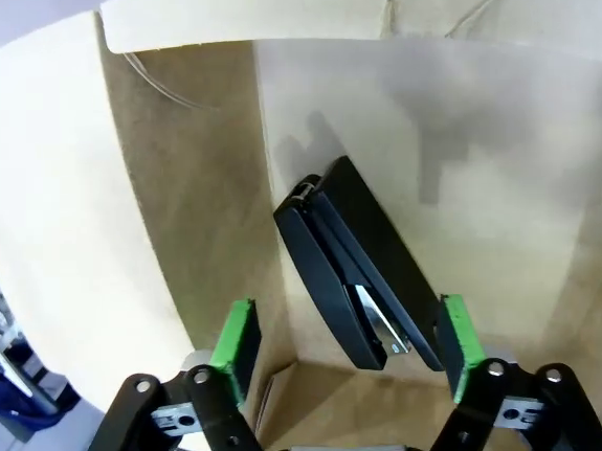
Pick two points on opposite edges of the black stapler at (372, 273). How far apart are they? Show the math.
Physical size: about 5.4 cm
Endpoints: (317, 307), (409, 252)
Size in pixels = sqrt((409 - 317)^2 + (307 - 252)^2) = 107 px
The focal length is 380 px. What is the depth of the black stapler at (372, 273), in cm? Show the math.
Depth = focal length * physical size / size in pixels = 380 * 5.4 / 107 = 19.2 cm
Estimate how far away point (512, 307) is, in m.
0.19
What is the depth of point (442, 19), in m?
0.06
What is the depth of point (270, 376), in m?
0.22
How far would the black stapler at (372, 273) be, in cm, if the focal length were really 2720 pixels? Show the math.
Depth = focal length * physical size / size in pixels = 2720 * 5.4 / 107 = 137.3 cm
